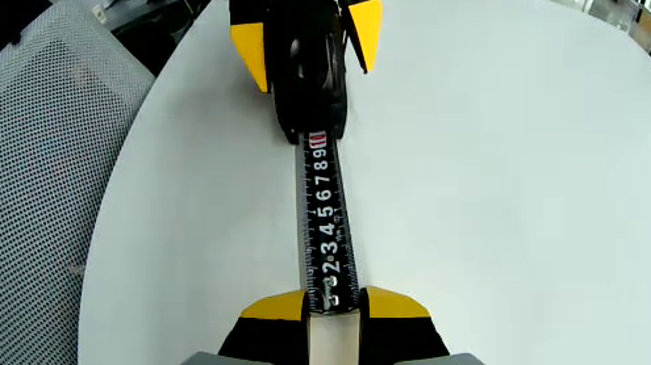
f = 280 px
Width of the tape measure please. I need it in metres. 0.023
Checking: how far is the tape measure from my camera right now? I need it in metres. 0.128
